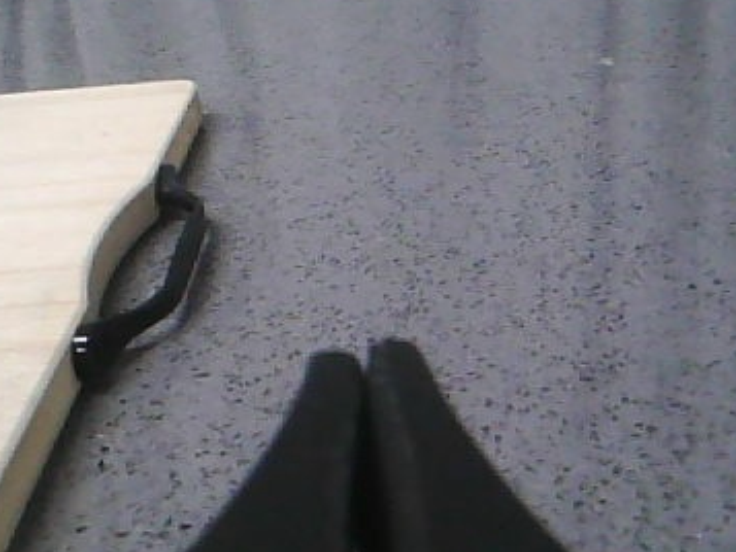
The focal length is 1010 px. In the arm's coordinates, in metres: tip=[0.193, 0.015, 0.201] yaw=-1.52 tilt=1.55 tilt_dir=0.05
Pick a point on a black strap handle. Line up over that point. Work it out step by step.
Black strap handle: pixel (99, 340)
Where the gripper would land: below the picture
Offset right in the picture ≈ -0.082 m
Offset up in the picture ≈ 0.134 m
Picture right, in the arm's axes = (cos(yaw), sin(yaw)) = (cos(-1.52), sin(-1.52)) = (0.051, -0.999)
Picture up, in the arm's axes = (-sin(yaw), cos(yaw)) = (0.999, 0.051)
Move = offset right · picture right + offset up · picture up = -0.082 · (0.051, -0.999) + 0.134 · (0.999, 0.051) = (0.130, 0.089) m
Goal = tip + move = (0.193, 0.015) + (0.130, 0.089) = (0.323, 0.104) m
Distance to move = √(0.130² + 0.089²) = 0.158 m
Already lined up (within 0.02 m)? 0.158 ≥ 0.02, so no
